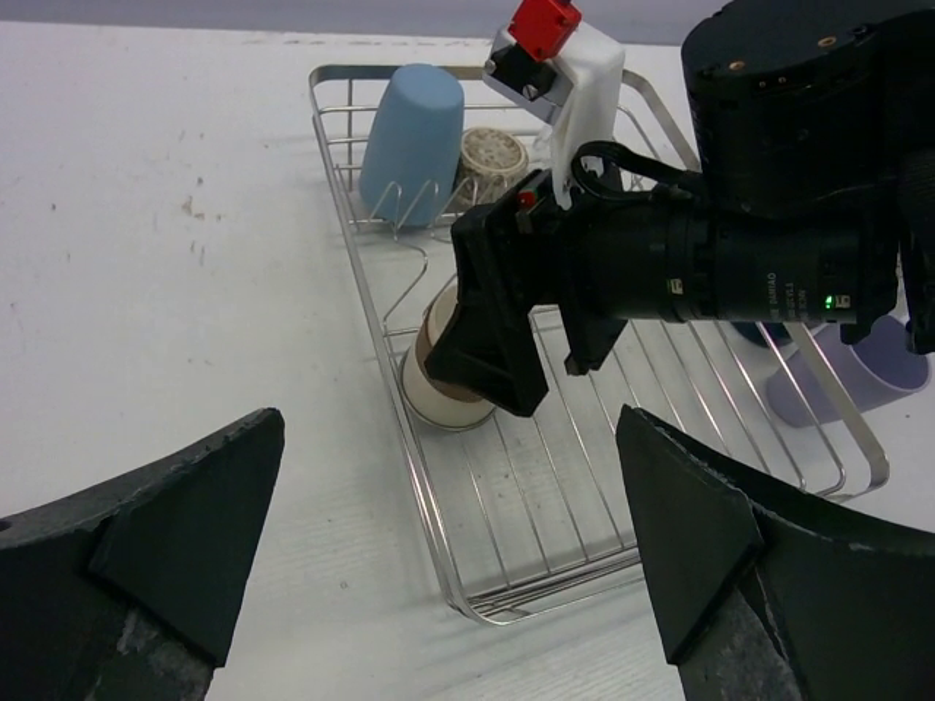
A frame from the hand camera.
### need width of the light blue cup at column 412, row 143
[cm]
7 centimetres

### Along the viewing direction, how far away is the light blue cup at column 412, row 143? [cm]
41 centimetres

### How far into the scene is the beige cup at column 440, row 402, counting from the camera? [cm]
37 centimetres

### So how long's the light blue cup at column 412, row 143? [cm]
12 centimetres

### Length of the straight line joining the beige cup at column 440, row 402 and the light blue cup at column 412, row 143? [cm]
19 centimetres

